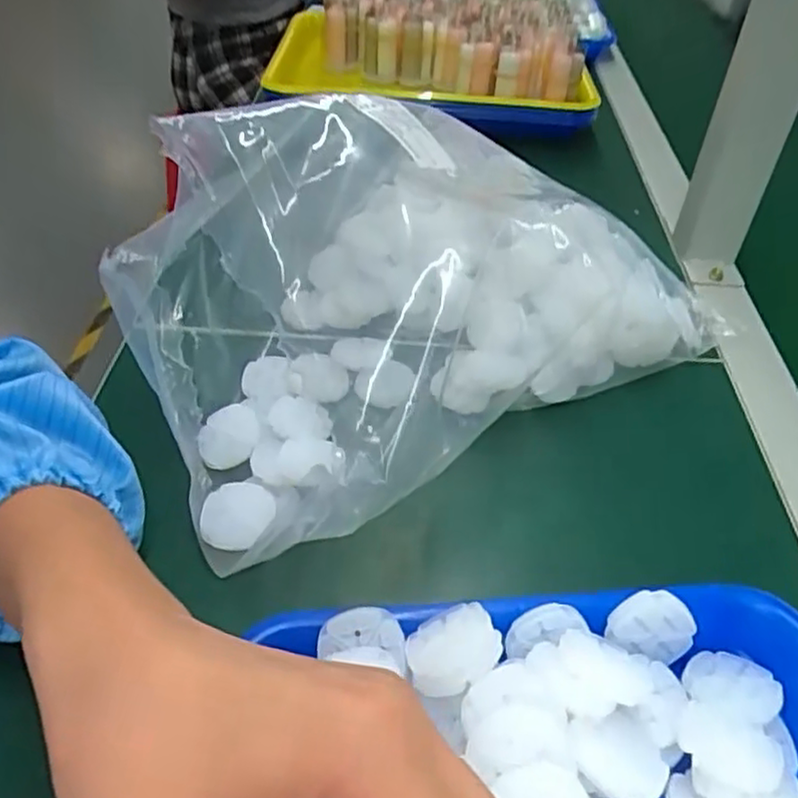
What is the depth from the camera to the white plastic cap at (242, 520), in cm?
34.3
